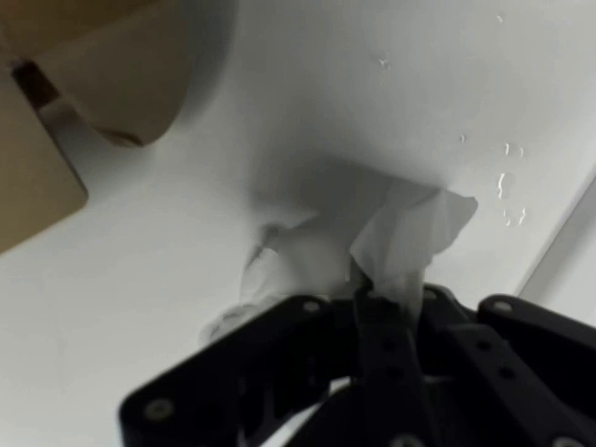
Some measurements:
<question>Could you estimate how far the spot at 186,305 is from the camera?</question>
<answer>approx. 7.8 in</answer>
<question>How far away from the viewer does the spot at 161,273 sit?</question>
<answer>approx. 7.6 in</answer>
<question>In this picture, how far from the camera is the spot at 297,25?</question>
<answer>approx. 6.5 in</answer>
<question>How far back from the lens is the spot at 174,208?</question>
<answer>approx. 7.3 in</answer>
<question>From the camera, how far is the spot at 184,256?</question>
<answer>approx. 7.5 in</answer>
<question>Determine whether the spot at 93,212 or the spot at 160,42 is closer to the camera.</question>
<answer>the spot at 160,42</answer>
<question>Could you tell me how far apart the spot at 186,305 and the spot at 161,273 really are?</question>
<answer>approx. 0.7 in</answer>
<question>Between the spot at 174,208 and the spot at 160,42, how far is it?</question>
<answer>approx. 3.2 in</answer>
